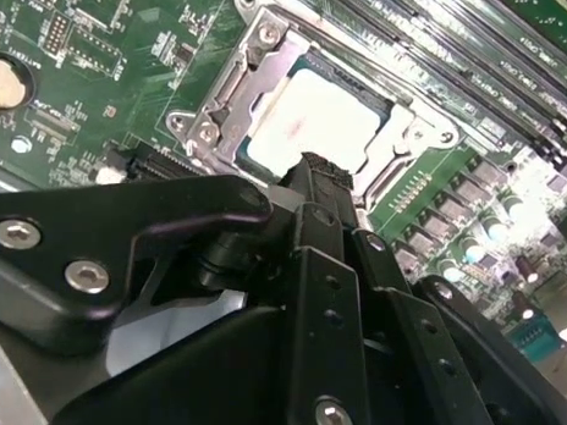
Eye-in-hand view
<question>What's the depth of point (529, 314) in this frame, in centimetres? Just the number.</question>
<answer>22.6</answer>
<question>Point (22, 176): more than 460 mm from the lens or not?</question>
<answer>no</answer>
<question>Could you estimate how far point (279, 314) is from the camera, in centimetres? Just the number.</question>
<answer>8.6</answer>
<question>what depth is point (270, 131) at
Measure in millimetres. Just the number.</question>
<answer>190</answer>
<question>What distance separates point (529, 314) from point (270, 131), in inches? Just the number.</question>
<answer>5.9</answer>
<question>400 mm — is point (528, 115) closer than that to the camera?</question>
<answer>yes</answer>
